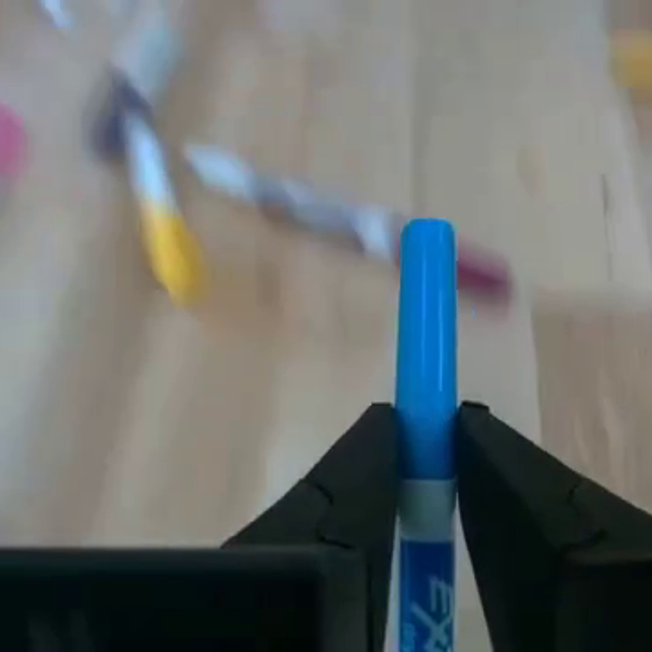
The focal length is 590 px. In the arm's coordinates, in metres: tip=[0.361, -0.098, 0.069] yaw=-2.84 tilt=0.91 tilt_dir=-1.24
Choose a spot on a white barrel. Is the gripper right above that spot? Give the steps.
White barrel: at (424, 489)
Where the gripper would land: (429, 433)
Offset right in the picture ~ -0.001 m
Offset up in the picture ~ -0.012 m
Picture right, in the arm's axes = (cos(yaw), sin(yaw)) = (cos(-2.84), sin(-2.84)) = (-0.955, -0.297)
Picture up, in the arm's axes = (-sin(yaw), cos(yaw)) = (0.297, -0.955)
Move = offset right * picture right + offset up * picture up = -0.001 * (-0.955, -0.297) + (-0.012) * (0.297, -0.955) = (-0.003, 0.012) m
New position = tip + move = (0.361, -0.098) + (-0.003, 0.012) = (0.358, -0.086) m
Distance to move = sqrt((-0.003)**2 + 0.012**2) = 0.012 m
Lined up (within 0.02 m)? 0.012 < 0.02, so yes
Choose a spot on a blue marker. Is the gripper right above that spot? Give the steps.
Blue marker: at (424, 310)
Where the gripper would land: (429, 433)
Offset right in the picture ~ 0.000 m
Offset up in the picture ~ 0.018 m
Picture right, in the arm's axes = (cos(yaw), sin(yaw)) = (cos(-2.84), sin(-2.84)) = (-0.955, -0.297)
Picture up, in the arm's axes = (-sin(yaw), cos(yaw)) = (0.297, -0.955)
Move = offset right * picture right + offset up * picture up = 0.000 * (-0.955, -0.297) + 0.018 * (0.297, -0.955) = (0.005, -0.017) m
New position = tip + move = (0.361, -0.098) + (0.005, -0.017) = (0.366, -0.115) m
Distance to move = sqrt(0.005**2 + (-0.017)**2) = 0.018 m
Lined up (within 0.02 m)? 0.018 < 0.02, so yes
